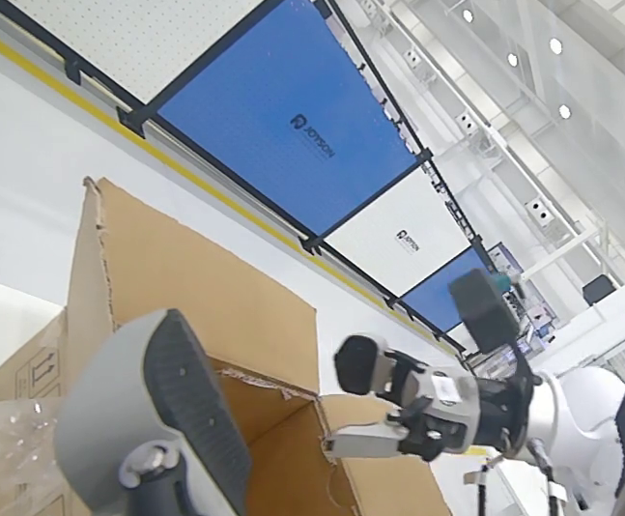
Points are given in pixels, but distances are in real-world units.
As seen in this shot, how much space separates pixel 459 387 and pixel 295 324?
10.88 inches

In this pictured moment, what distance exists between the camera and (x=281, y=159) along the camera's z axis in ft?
9.886

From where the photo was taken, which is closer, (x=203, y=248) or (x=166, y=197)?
(x=203, y=248)

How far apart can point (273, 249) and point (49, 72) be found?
139.4cm

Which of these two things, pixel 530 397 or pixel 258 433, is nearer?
pixel 530 397

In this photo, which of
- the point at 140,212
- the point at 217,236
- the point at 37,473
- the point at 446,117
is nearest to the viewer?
the point at 37,473

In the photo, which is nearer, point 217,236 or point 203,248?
point 203,248

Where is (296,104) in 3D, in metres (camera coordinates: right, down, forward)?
(-0.080, -0.846, 2.762)

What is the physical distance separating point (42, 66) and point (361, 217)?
2069 mm

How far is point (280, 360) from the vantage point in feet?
1.755

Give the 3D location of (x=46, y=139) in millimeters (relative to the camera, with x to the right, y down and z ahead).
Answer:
(-936, -413, 1916)

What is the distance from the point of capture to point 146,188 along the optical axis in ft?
7.501

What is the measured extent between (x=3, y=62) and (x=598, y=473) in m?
2.352

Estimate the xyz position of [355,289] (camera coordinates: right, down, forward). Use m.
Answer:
(0.379, 0.270, 4.080)

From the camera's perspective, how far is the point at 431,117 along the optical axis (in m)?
9.768

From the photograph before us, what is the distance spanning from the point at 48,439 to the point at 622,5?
10.542 metres

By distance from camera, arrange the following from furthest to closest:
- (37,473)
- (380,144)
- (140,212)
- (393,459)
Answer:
(380,144)
(393,459)
(140,212)
(37,473)

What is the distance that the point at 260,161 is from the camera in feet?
9.777

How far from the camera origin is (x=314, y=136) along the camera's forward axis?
9.700 ft

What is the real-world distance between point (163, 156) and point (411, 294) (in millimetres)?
2821

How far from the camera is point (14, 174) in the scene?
1.654 meters

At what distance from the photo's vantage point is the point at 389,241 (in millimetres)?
3925

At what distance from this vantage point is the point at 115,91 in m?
2.444
